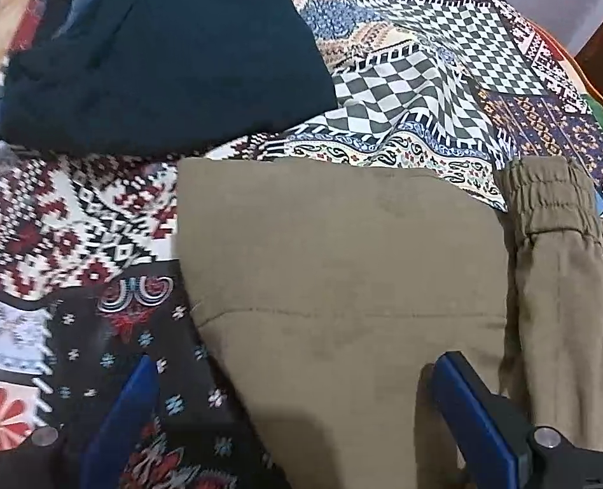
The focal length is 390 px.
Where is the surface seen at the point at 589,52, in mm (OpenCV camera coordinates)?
(1705, -1145, 1630)

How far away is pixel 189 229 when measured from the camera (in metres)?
0.13

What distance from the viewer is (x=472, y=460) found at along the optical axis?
7.7cm

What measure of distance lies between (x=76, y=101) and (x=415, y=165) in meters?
0.23

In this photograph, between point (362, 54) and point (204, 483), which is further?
point (362, 54)

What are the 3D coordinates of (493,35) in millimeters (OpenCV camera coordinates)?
(290, -317, 478)

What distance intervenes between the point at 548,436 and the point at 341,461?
59mm

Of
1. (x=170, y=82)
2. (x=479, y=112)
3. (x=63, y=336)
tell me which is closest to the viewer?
(x=63, y=336)

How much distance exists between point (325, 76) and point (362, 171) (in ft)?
0.50

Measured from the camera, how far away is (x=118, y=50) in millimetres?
249

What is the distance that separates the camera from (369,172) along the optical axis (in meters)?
0.17

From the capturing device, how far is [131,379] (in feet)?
0.29

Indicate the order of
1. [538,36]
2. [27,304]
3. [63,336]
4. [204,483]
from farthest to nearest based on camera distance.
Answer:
[538,36], [27,304], [63,336], [204,483]

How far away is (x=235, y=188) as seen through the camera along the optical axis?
0.14 m

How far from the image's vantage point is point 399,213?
5.95 inches

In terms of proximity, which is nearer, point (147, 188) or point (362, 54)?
point (147, 188)

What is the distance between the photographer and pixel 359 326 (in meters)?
0.12

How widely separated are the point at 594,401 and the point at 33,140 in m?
0.33

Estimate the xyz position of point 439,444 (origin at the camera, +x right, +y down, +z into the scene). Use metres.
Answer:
(0.043, 0.061, 0.104)

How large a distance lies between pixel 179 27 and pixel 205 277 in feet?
0.83

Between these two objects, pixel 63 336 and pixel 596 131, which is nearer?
pixel 63 336

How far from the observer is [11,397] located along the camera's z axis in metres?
0.15

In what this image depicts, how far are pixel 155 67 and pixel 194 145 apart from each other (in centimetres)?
7.2
